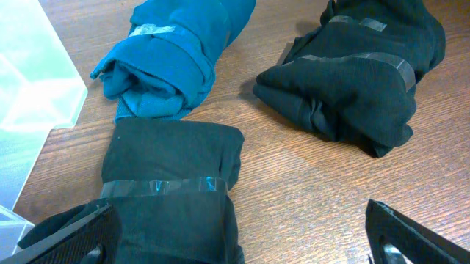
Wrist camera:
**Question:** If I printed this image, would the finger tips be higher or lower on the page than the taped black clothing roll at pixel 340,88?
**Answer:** Lower

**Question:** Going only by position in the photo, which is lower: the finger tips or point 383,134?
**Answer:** The finger tips

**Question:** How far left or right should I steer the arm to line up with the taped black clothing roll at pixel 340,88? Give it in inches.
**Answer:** Right by 3.7 inches

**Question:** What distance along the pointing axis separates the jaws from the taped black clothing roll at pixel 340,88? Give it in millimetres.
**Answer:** Roughly 135 millimetres

